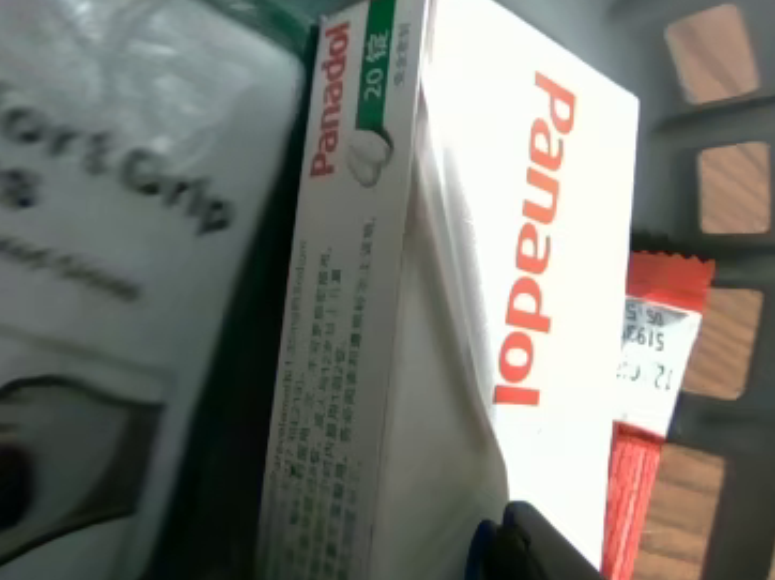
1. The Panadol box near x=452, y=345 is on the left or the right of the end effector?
The answer is right.
